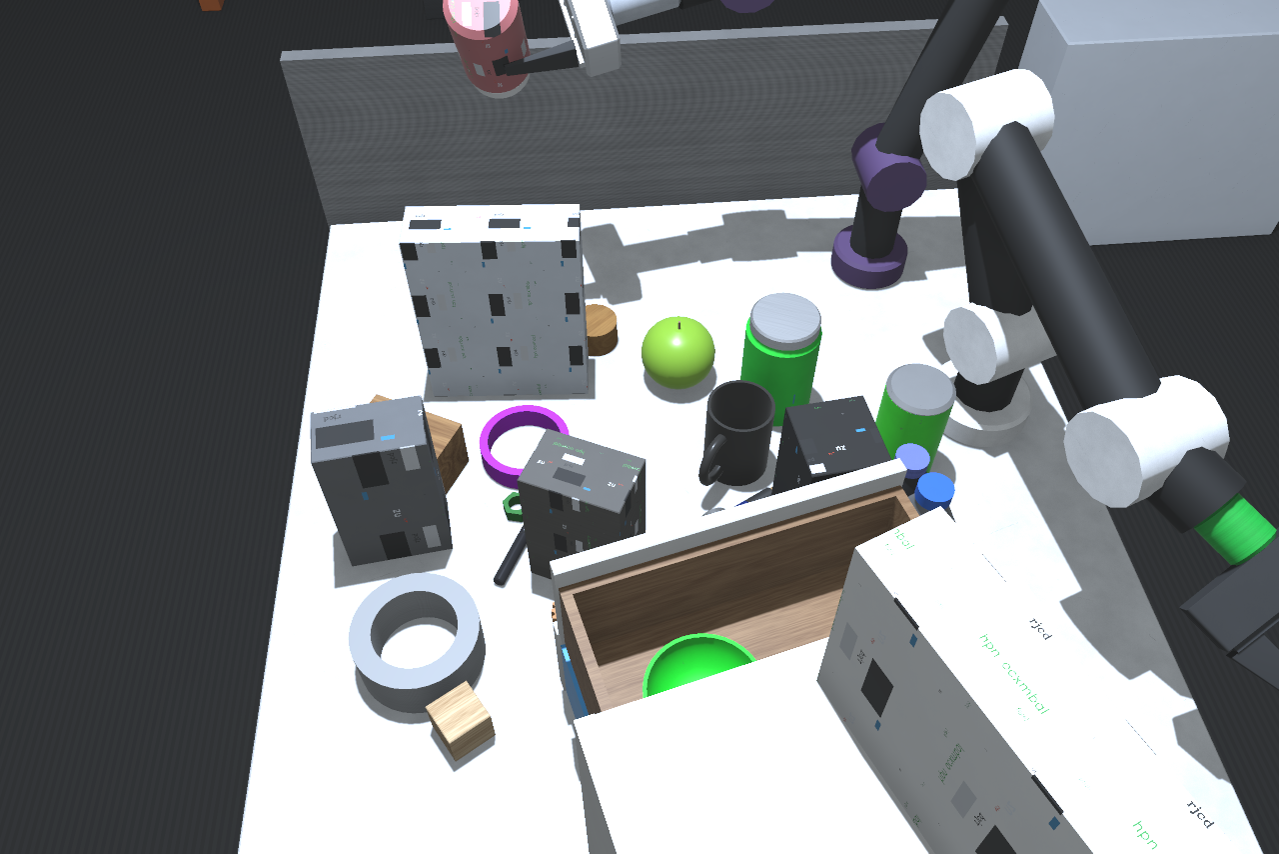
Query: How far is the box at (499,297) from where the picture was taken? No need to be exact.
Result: 1041 mm, roughly.
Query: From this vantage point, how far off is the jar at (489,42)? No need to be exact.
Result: It's roughly 947 mm from the lens.
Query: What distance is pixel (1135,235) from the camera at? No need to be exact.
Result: 2659 mm from the camera.
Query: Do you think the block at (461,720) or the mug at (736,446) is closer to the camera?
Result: The block sits closer.
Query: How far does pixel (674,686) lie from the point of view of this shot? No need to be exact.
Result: That's 785 mm.
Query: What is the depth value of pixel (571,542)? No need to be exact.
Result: Maybe 940 mm.
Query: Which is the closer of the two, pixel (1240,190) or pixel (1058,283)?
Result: Pretty sure it's pixel (1058,283).
